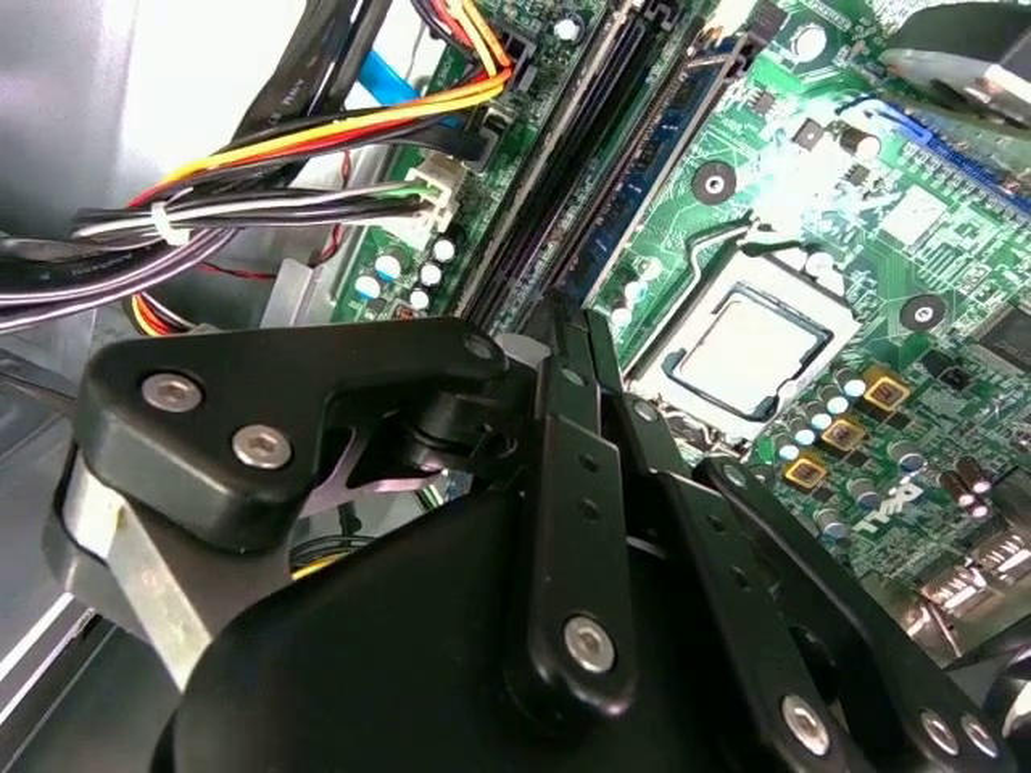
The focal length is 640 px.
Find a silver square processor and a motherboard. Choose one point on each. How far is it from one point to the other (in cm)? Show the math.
Silver square processor: pixel (761, 326), depth: about 18.8 cm
Motherboard: pixel (793, 229), depth: about 17.8 cm
Difference across the image: about 2.7 cm
Depth difference = 18.8 - 17.8 = 1.0 cm
Straight-line distance = sqrt(difference across the image^2 + depth difference^2) = sqrt(2.7^2 + 1.0^2) = 2.9 cm
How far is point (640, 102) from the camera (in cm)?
16.2
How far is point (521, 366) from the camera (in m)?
0.129
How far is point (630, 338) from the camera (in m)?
0.201
